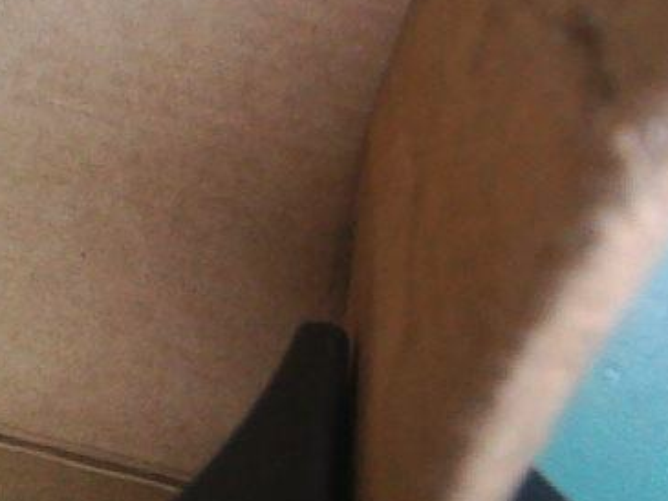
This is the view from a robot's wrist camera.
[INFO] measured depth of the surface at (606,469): 6.8 in.
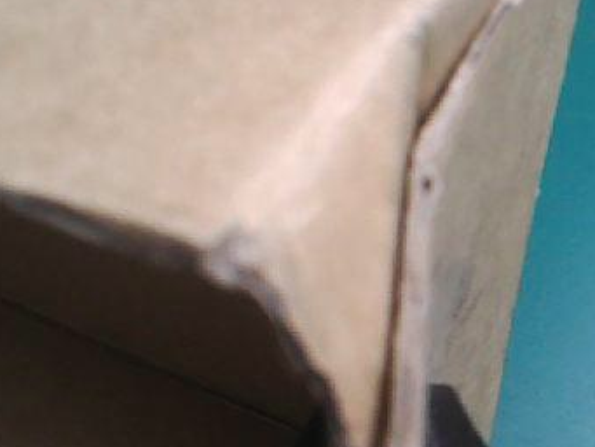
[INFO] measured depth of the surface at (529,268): 11.3 in.
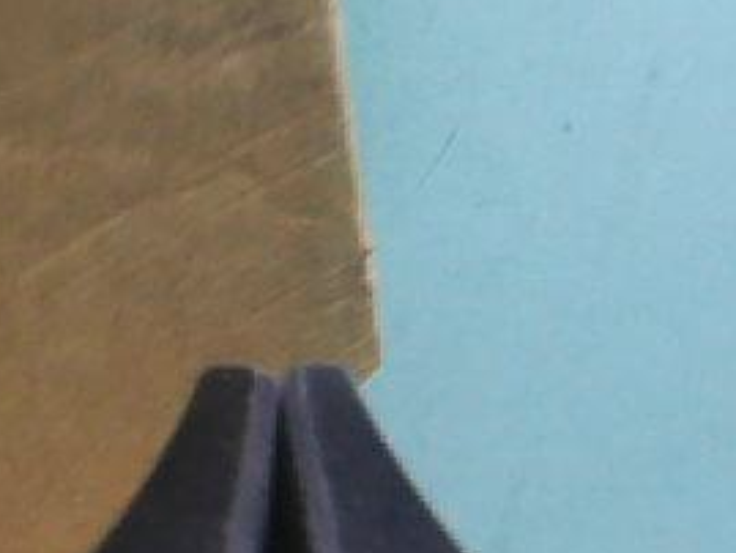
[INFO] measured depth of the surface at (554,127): 16.9 in.
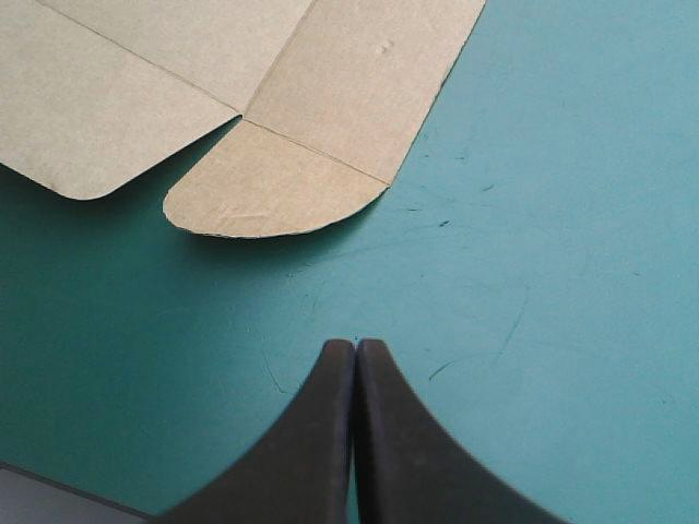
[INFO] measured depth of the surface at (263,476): 2.7 in.
